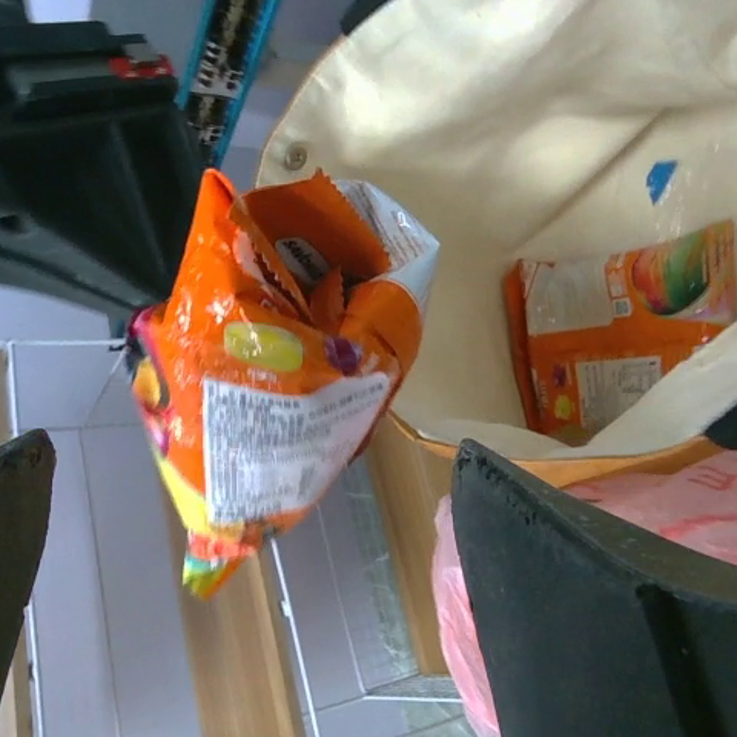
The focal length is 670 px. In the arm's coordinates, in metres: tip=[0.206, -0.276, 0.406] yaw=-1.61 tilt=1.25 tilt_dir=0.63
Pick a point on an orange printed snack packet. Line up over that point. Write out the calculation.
Orange printed snack packet: at (277, 386)
Where the gripper would land: (674, 419)
Error right in the picture ≈ -0.002 m
Error up in the picture ≈ 0.014 m
Picture right, in the arm's axes = (cos(yaw), sin(yaw)) = (cos(-1.61), sin(-1.61)) = (-0.039, -0.999)
Picture up, in the arm's axes = (-sin(yaw), cos(yaw)) = (0.999, -0.039)
Move = error right · picture right + error up · picture up = -0.002 · (-0.039, -0.999) + 0.014 · (0.999, -0.039) = (0.014, 0.001) m
New position = tip + move = (0.206, -0.276) + (0.014, 0.001) = (0.220, -0.275) m
Length of the move = √(0.014² + 0.001²) = 0.014 m
Already lined up (within 0.02 m)? 0.014 < 0.02, so yes
